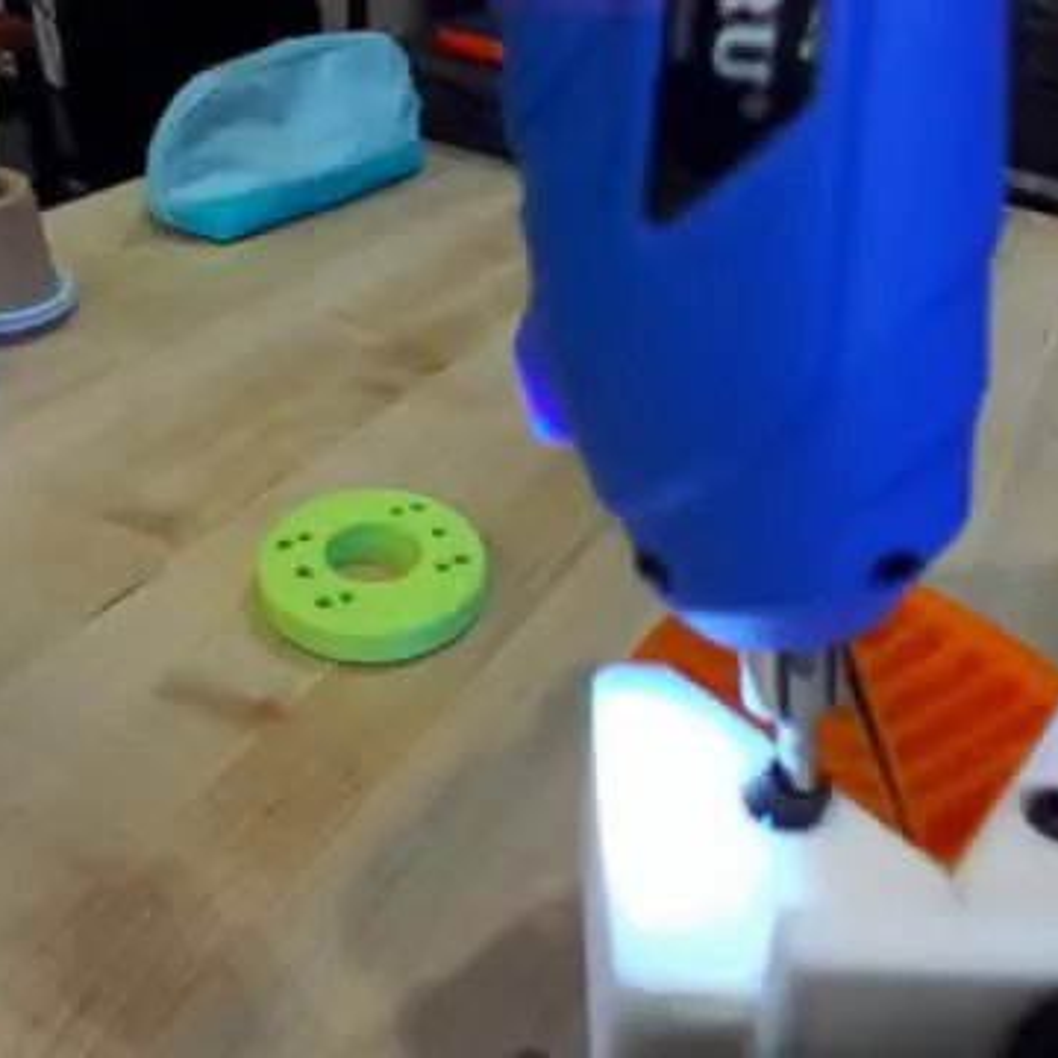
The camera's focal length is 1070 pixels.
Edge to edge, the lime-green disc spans 9cm.
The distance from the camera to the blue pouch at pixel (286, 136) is 69cm.
